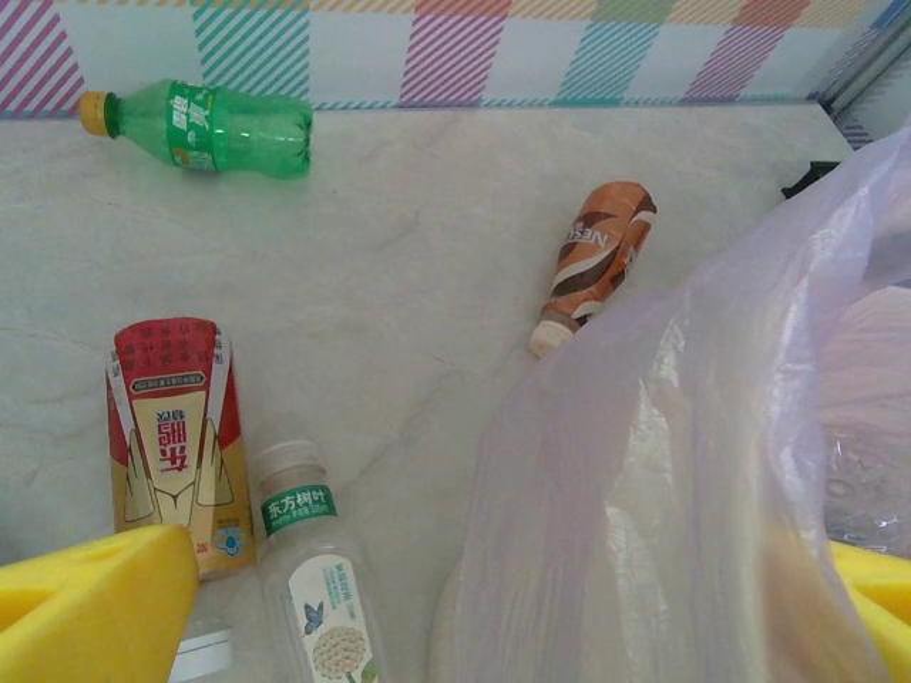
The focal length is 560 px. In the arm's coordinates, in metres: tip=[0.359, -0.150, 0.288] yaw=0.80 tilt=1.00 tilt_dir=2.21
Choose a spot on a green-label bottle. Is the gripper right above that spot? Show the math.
Green-label bottle: pixel (322, 599)
Where the gripper would land: (348, 629)
Error right in the picture ~ -0.013 m
Error up in the picture ~ 0.014 m
Picture right, in the arm's axes = (cos(yaw), sin(yaw)) = (cos(0.80), sin(0.80)) = (0.697, 0.717)
Picture up, in the arm's axes = (-sin(yaw), cos(yaw)) = (-0.717, 0.697)
Move = error right * picture right + error up * picture up = -0.013 * (0.697, 0.717) + 0.014 * (-0.717, 0.697) = (-0.019, 0.000) m
Goal = tip + move = (0.359, -0.150) + (-0.019, 0.000) = (0.340, -0.150) m
Length of the move = sqrt((-0.019)**2 + 0.000**2) = 0.019 m
Lined up (within 0.02 m)? 0.019 < 0.02, so yes
